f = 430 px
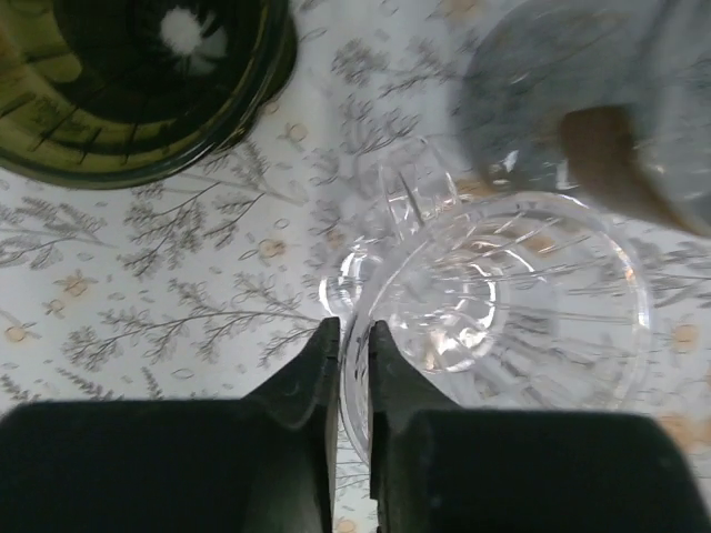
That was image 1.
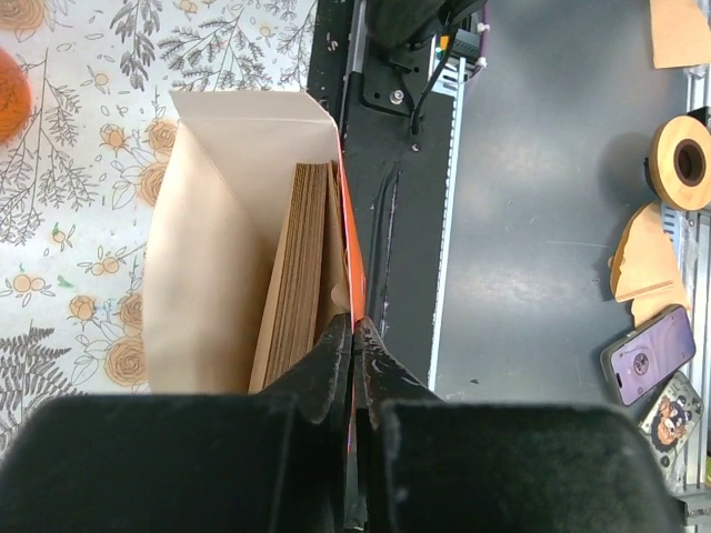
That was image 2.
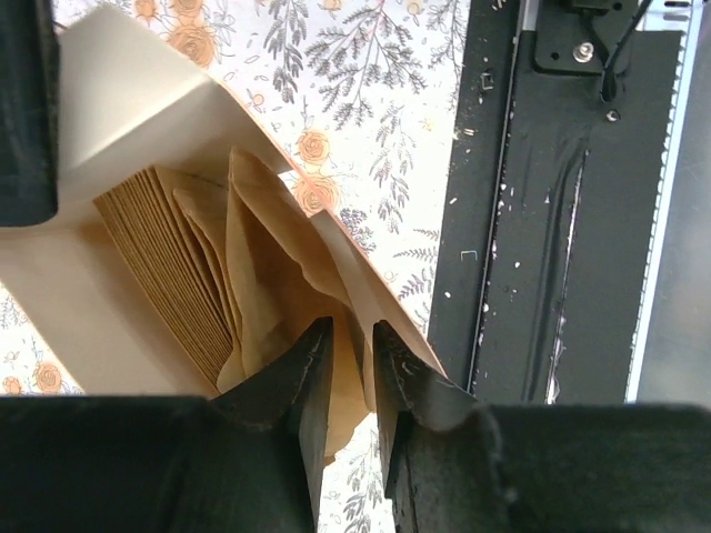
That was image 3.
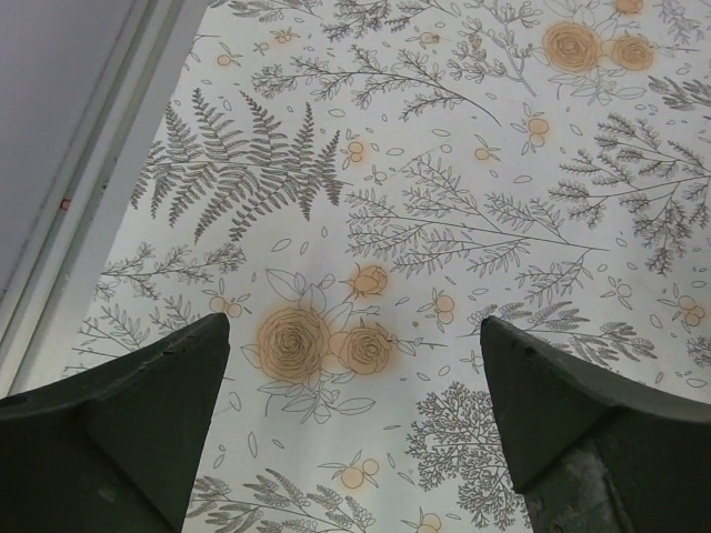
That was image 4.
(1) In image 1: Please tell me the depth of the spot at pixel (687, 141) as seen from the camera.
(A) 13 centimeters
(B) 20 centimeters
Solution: B
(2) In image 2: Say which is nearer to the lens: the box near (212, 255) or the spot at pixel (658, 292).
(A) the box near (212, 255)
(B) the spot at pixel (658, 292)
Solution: A
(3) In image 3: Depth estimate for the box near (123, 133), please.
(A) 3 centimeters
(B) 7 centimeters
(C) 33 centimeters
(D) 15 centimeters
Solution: B
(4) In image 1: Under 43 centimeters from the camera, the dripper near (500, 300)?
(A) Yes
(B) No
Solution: A
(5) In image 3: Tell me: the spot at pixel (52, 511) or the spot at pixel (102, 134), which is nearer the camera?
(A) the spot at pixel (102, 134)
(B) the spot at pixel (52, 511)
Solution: B
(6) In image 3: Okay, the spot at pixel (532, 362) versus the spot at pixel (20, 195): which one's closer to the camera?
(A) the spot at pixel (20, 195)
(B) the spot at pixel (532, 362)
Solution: A
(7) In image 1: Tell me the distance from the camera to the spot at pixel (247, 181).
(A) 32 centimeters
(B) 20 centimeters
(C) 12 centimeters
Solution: B
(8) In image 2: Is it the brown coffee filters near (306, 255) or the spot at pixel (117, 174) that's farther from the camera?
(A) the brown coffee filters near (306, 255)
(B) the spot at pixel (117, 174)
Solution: B
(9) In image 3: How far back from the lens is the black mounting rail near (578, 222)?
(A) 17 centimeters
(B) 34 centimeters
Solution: B
